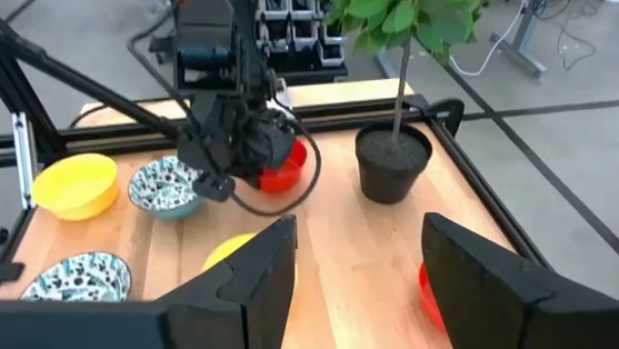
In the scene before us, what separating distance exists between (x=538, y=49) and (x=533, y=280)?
3.62 m

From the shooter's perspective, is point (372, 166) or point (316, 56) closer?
point (372, 166)

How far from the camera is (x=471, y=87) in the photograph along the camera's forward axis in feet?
8.13

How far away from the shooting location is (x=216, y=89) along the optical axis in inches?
15.96

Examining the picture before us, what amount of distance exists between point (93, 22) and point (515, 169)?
334.4 cm

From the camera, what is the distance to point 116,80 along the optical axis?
232.7cm

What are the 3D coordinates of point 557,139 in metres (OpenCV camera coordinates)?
(1.477, -0.208, 2.074)

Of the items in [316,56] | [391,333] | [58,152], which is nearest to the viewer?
[391,333]

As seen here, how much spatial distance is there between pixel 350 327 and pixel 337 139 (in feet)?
1.24

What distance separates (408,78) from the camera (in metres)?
2.55

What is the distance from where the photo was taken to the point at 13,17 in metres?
3.02

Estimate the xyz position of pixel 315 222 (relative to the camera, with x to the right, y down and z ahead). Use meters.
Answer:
(0.009, 0.075, 0.567)

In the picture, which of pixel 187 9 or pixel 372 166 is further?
pixel 372 166

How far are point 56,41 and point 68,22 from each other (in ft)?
1.25

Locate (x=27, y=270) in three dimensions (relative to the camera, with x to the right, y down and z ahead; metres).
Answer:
(-0.384, 0.131, 0.501)

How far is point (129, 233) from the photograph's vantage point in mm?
548

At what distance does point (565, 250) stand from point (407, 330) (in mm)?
1454

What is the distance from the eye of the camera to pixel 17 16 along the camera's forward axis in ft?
10.01

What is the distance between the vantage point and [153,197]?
574 millimetres

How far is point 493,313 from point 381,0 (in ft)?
1.06

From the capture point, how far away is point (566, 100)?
93.51 inches

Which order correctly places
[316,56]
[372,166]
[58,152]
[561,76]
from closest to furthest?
1. [372,166]
2. [58,152]
3. [316,56]
4. [561,76]

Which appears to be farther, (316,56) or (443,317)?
(316,56)
